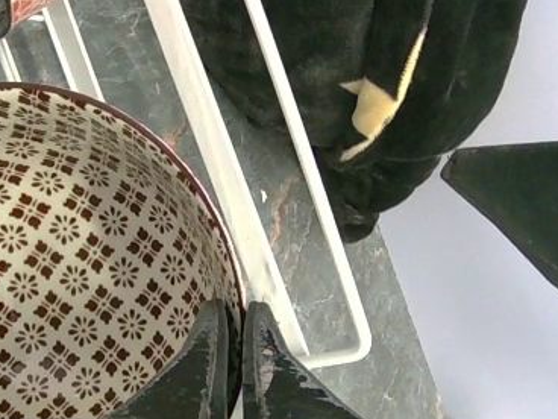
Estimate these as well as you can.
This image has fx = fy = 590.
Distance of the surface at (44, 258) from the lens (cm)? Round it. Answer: Roughly 17 cm.
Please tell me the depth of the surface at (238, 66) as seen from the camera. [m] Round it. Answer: Roughly 0.39 m.
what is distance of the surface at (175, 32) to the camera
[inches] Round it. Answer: Roughly 9 in.
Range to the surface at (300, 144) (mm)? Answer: Roughly 202 mm.
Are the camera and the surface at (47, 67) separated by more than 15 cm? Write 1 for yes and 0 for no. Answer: 1
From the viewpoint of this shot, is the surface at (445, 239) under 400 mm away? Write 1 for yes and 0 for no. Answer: 0
